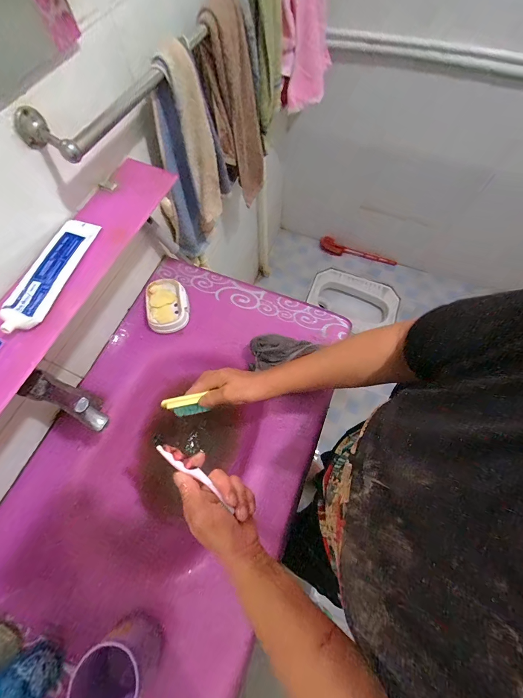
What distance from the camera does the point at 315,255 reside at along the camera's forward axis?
5.398 ft

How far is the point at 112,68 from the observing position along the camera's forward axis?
0.434m

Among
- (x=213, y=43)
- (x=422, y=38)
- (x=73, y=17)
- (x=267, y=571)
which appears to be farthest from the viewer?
(x=422, y=38)

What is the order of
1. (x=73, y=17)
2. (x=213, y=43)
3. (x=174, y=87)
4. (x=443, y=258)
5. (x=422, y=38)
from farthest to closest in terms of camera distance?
(x=443, y=258), (x=422, y=38), (x=213, y=43), (x=174, y=87), (x=73, y=17)

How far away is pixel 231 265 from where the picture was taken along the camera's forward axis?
1.524m

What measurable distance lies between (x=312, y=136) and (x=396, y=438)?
4.480 feet

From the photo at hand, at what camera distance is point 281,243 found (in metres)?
1.614

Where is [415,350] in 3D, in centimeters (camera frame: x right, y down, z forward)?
(21.1, 0.1, 39.0)

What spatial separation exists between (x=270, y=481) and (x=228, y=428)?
0.451 ft

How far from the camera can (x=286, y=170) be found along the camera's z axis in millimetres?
1467

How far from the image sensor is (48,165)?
394mm

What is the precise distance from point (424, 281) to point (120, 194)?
1.669 meters

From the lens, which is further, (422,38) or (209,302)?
(422,38)

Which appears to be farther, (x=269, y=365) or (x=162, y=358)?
(x=162, y=358)

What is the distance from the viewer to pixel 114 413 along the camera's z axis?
0.635 meters

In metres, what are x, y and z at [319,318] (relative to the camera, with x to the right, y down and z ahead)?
(0.136, -0.070, 0.666)

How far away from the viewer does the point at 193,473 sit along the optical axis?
1.164 feet

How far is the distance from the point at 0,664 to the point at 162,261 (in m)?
0.726

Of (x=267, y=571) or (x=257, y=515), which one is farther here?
(x=257, y=515)

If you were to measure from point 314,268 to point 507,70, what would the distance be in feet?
3.200

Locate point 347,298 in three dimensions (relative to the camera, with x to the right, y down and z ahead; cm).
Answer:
(50.1, -29.2, 165.8)

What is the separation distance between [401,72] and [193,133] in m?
0.976

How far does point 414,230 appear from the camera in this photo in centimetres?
153.8
